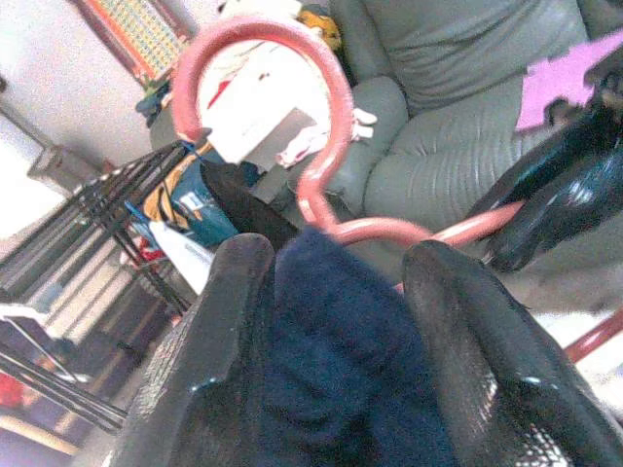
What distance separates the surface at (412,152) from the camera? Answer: That's 1076 millimetres.
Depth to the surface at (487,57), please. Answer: Depth: 1063 millimetres.
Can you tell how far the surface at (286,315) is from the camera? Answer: Its depth is about 108 millimetres.
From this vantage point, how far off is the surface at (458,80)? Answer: It's 1133 millimetres away.
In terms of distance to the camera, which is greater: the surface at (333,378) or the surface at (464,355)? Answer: Farther: the surface at (333,378)
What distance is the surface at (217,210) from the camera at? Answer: Looks like 1263 millimetres.
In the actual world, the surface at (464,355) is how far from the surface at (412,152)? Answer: roughly 1064 millimetres
